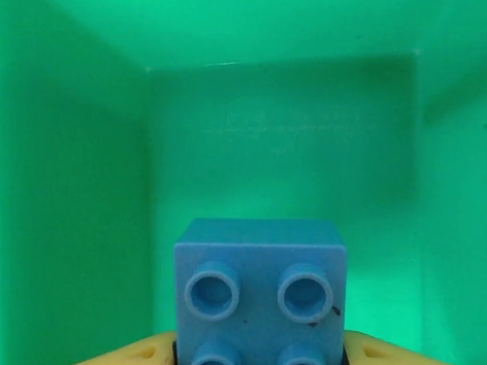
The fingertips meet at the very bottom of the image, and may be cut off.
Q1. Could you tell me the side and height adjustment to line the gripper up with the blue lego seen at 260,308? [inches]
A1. 0.0 left, 0.9 up

